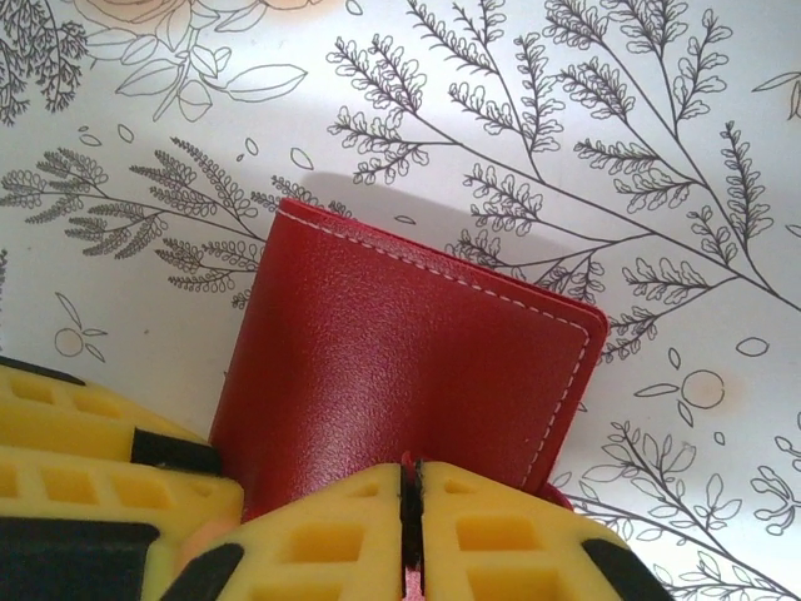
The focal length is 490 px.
**Question:** how far ahead along the gripper direction is the red card holder at (384, 347)
**Answer:** roughly 0.018 meters

**Question:** What's the horizontal offset of the red card holder at (384, 347) from the tool tip in this view?
**Answer:** 0.005 meters left

